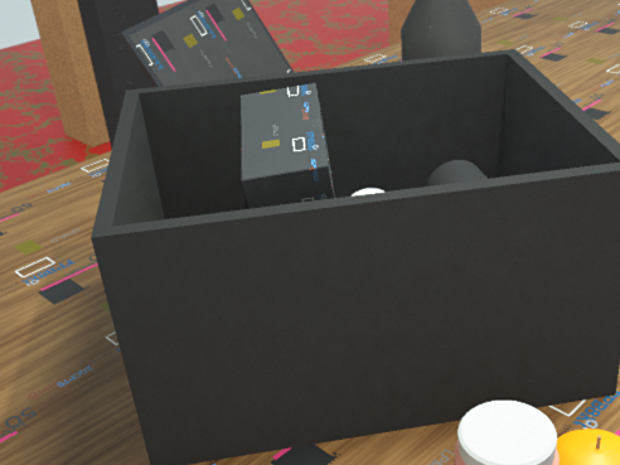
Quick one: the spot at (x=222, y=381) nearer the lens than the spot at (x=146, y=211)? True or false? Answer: True
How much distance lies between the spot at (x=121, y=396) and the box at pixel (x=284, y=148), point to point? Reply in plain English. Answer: Close to 28.1 cm.
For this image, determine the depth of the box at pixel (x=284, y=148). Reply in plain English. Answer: 67.4 cm, roughly.
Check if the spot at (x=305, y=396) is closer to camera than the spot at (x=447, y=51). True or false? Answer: True
